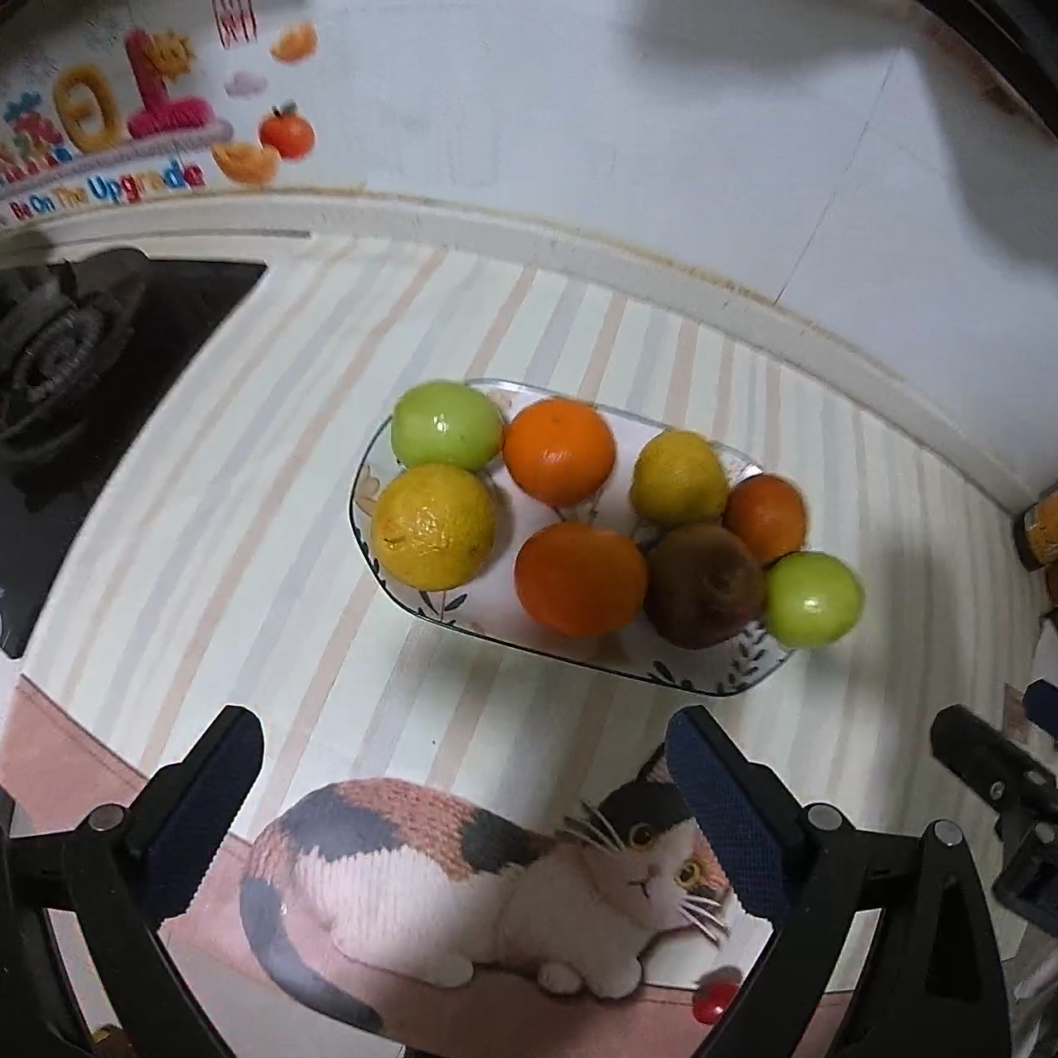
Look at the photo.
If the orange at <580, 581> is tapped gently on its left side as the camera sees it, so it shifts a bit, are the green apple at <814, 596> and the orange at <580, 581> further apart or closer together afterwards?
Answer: closer together
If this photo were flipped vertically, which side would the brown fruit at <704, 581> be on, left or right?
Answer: right
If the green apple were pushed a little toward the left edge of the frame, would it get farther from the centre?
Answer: no
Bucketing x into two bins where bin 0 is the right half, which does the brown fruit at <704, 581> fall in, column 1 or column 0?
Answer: column 0
